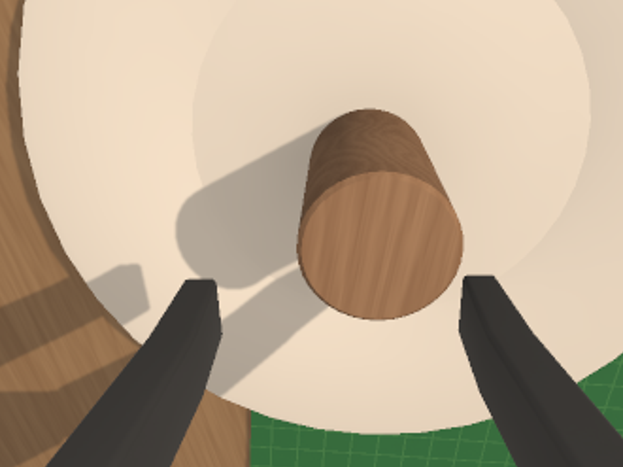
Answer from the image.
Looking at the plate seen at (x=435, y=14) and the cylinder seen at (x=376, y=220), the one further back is the plate.
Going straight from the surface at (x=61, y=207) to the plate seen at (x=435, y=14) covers 13 cm.
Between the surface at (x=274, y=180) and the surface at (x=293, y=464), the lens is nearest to the surface at (x=274, y=180).
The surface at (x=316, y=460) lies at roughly 24 cm from the camera.
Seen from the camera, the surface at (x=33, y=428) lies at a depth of 24 cm.
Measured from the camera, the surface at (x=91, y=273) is 18 cm away.
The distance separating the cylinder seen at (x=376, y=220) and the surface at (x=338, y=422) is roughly 12 cm.
